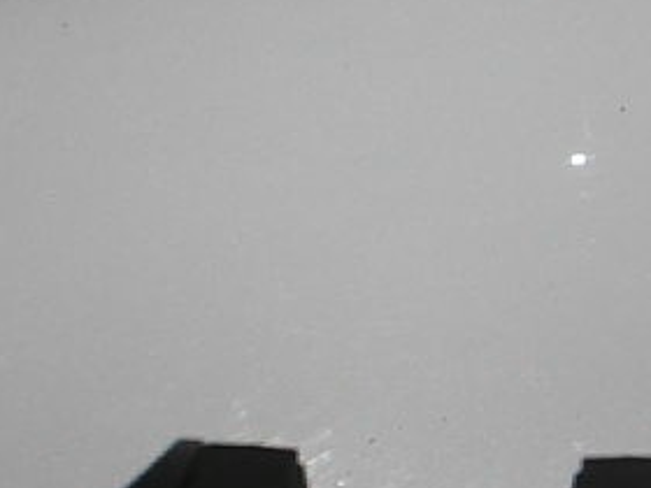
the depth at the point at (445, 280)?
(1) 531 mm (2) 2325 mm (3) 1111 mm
1
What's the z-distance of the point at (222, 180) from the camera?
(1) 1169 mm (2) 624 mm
2
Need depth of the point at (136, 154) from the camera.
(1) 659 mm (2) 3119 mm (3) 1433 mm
1
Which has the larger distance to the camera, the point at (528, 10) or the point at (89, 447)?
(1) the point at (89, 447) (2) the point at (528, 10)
2
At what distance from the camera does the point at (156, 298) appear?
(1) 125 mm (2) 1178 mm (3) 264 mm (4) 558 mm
4
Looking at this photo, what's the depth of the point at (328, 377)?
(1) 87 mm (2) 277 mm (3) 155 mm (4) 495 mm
4
